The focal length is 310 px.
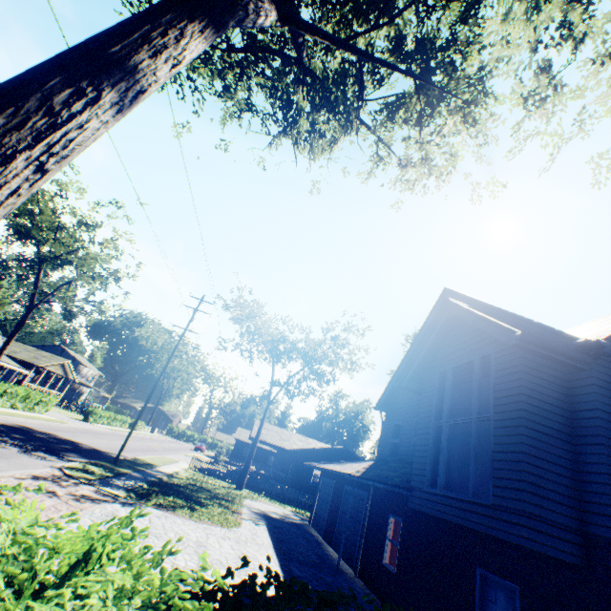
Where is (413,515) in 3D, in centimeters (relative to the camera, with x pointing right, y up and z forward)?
(366, -708, 1033)

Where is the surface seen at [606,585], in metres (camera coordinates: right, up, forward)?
(4.85, -4.51, 4.92)

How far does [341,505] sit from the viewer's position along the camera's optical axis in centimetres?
1670

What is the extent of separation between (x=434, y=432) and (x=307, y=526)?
15.6m

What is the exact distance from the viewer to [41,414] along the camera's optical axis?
29.5 meters

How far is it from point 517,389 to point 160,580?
282 inches

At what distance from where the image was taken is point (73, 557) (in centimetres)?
210

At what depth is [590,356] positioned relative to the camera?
21.0ft

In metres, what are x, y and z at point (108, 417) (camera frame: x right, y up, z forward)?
(-28.74, -16.35, 44.53)

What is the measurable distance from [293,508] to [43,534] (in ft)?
94.6

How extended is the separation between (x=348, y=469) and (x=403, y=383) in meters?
7.47

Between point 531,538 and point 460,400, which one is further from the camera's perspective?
point 460,400

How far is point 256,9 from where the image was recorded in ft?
13.2

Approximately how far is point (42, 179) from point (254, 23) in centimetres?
394

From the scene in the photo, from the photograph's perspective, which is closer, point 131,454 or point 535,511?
point 535,511

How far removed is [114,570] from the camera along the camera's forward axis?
654 centimetres

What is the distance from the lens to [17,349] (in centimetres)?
4334

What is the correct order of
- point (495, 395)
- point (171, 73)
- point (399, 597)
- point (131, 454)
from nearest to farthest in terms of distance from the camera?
1. point (171, 73)
2. point (495, 395)
3. point (399, 597)
4. point (131, 454)

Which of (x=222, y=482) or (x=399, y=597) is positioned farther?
(x=222, y=482)

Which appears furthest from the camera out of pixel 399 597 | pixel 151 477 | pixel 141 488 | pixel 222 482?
pixel 222 482

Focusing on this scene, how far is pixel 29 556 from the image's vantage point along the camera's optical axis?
1.89m

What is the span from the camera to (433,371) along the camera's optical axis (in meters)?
10.1

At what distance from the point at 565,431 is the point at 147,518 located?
41.3 feet
